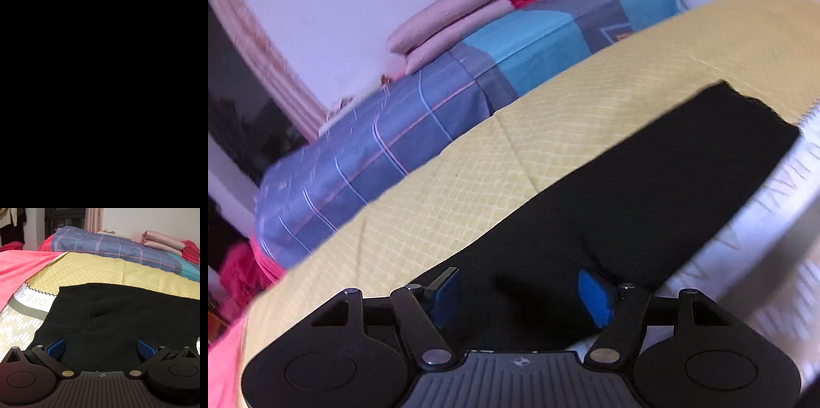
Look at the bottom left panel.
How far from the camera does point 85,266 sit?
1.048 ft

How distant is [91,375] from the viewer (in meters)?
0.06

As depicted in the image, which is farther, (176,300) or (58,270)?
(58,270)

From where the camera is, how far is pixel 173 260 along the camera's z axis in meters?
0.75

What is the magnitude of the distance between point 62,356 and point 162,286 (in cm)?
31.5

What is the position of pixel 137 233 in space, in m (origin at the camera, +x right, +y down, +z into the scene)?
(0.454, -0.921, 1.146)

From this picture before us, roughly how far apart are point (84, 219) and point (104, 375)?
167.6cm

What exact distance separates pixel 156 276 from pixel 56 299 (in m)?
0.30

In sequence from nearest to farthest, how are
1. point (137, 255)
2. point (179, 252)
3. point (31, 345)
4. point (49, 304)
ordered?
point (31, 345)
point (49, 304)
point (137, 255)
point (179, 252)

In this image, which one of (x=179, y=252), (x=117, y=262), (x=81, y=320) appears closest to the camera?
(x=81, y=320)

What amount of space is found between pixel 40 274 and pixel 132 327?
0.26 metres

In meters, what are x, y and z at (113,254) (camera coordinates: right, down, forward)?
(0.093, -0.385, 0.759)

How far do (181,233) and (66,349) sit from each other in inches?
67.89

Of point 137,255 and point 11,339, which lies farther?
point 137,255

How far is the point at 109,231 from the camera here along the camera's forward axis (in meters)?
1.12

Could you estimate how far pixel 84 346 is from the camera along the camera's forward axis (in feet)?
0.45

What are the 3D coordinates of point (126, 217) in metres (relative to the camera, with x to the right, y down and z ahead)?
(0.310, -1.103, 1.037)

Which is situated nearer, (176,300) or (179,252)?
(176,300)

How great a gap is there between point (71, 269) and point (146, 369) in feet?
1.00

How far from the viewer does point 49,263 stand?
1.048ft

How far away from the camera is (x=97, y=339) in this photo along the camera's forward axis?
149 mm

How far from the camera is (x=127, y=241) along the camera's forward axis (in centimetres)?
97.9

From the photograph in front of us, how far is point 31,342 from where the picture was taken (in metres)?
0.14
